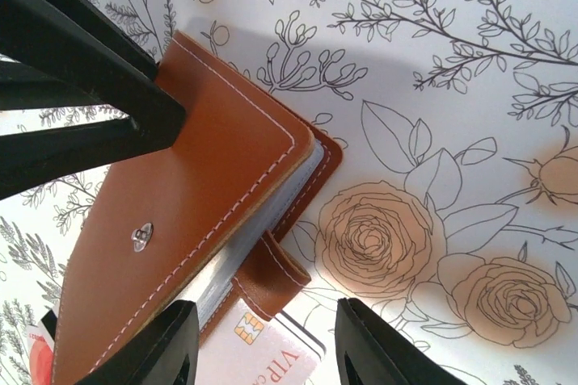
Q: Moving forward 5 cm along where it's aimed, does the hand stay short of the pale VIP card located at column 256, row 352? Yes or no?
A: No.
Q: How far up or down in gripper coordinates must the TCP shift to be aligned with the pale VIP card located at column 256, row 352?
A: 4.2 cm down.
